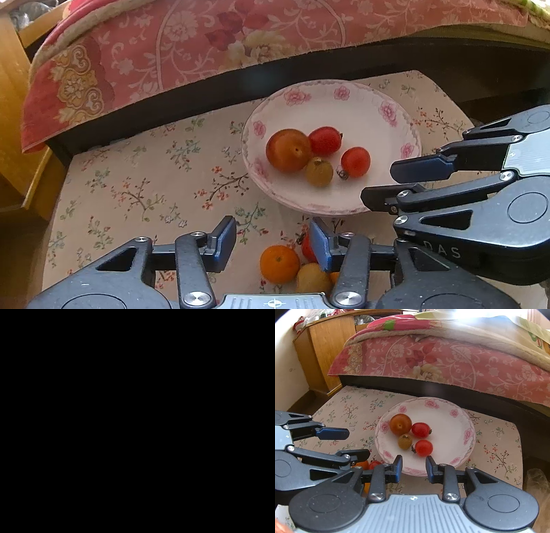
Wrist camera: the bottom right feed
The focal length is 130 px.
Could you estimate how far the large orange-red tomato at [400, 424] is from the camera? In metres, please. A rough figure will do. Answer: about 0.23 m
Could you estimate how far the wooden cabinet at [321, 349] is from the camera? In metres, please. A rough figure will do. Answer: about 0.51 m
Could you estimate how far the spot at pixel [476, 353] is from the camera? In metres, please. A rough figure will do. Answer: about 0.21 m
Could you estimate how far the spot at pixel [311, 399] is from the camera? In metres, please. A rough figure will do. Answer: about 0.89 m
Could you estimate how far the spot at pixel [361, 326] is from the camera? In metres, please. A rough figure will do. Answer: about 0.66 m
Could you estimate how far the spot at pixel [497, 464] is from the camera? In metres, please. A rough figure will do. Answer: about 0.19 m
